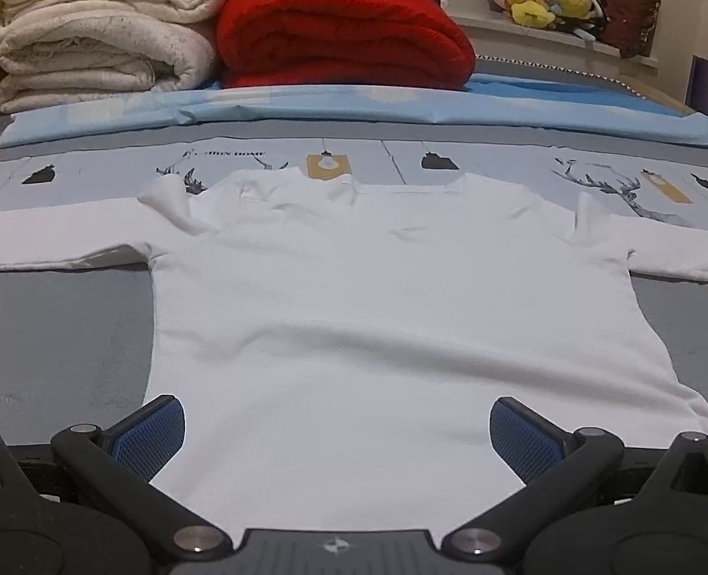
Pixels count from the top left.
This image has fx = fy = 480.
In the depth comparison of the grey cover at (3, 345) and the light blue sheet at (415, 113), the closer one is the grey cover.
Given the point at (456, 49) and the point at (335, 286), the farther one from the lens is the point at (456, 49).
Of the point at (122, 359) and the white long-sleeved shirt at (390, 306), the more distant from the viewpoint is the white long-sleeved shirt at (390, 306).
